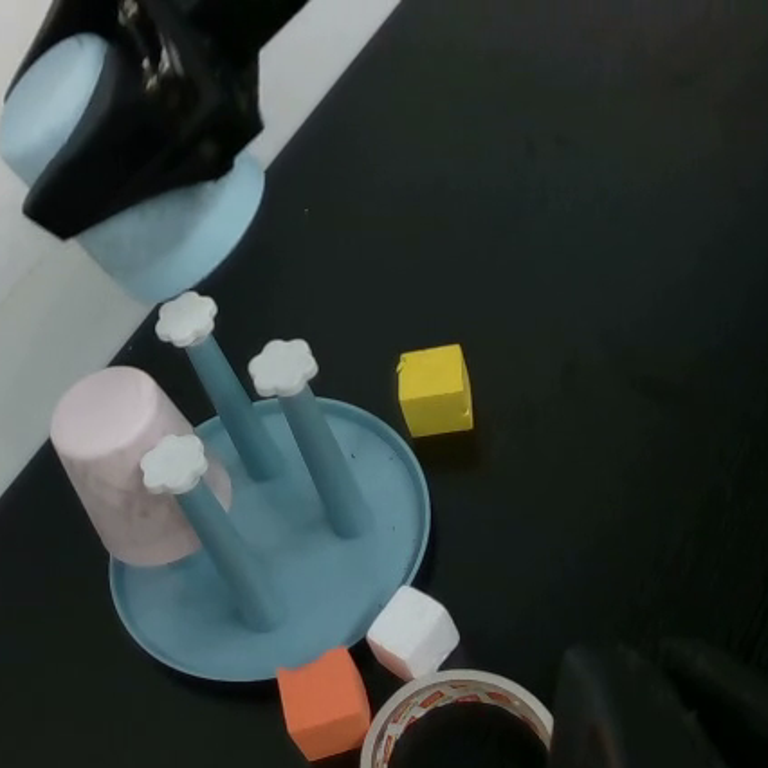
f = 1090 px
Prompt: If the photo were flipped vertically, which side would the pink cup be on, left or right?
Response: left

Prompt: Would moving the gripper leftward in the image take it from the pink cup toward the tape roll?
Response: no

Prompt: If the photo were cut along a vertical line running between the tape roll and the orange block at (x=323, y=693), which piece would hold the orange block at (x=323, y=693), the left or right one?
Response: left

